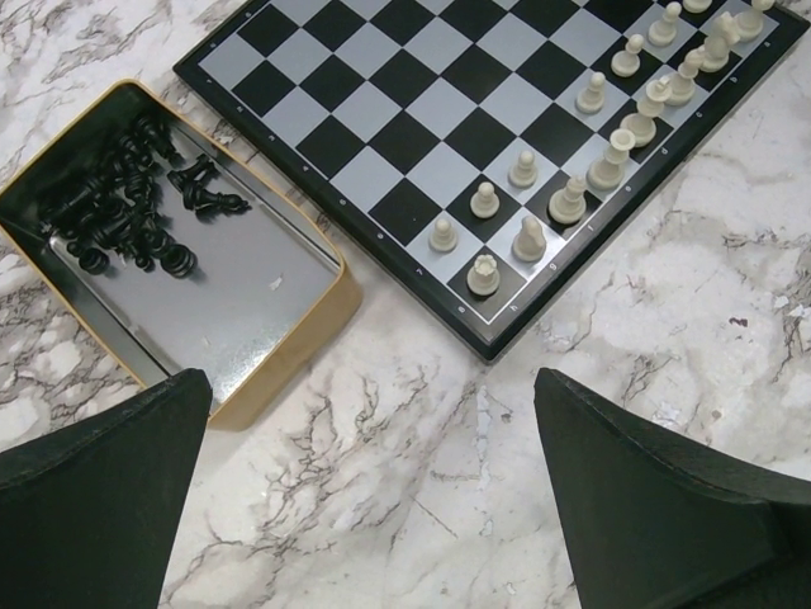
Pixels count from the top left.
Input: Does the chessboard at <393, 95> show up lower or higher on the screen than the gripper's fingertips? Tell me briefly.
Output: The chessboard at <393, 95> is higher in the image.
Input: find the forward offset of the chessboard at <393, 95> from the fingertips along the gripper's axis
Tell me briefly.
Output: 9.3 inches forward.
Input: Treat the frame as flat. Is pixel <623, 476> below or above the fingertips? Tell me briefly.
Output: In the frame, pixel <623, 476> is below the fingertips.
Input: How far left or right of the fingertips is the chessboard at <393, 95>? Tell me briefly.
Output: Looks like 0.3 inches to the right.
